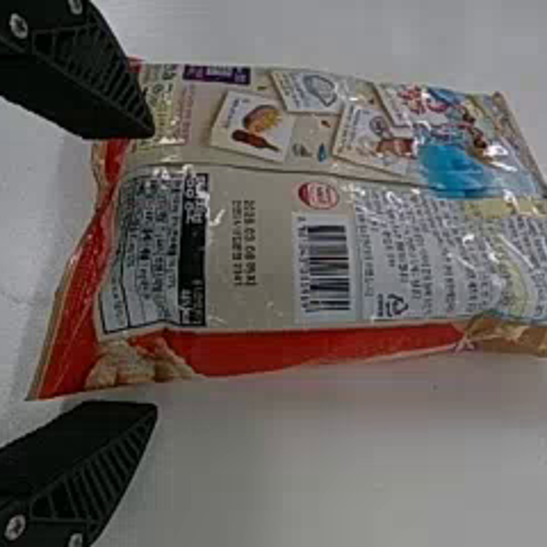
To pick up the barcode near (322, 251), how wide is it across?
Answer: 0.019 metres
